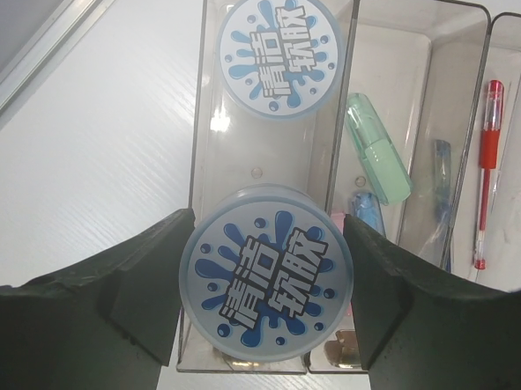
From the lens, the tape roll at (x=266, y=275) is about 11 cm away.
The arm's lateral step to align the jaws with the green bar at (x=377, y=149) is 7 cm right.
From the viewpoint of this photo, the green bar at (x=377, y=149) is 25 cm away.
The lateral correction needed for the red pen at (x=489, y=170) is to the right.
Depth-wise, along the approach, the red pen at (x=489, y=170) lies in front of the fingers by 10 cm.
